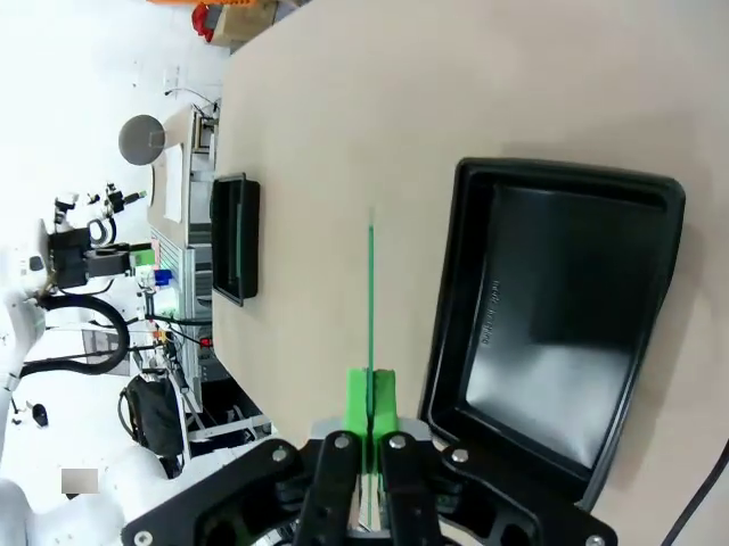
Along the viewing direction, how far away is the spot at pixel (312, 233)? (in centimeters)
About 44.2 centimeters.
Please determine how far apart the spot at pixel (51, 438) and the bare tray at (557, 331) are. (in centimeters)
About 370.2 centimeters.
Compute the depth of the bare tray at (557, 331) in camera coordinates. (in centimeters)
About 22.5 centimeters.
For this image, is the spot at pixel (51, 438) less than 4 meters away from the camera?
Yep.
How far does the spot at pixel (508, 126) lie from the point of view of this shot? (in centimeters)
About 24.1 centimeters.
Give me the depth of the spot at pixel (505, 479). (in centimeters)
About 9.3 centimeters.
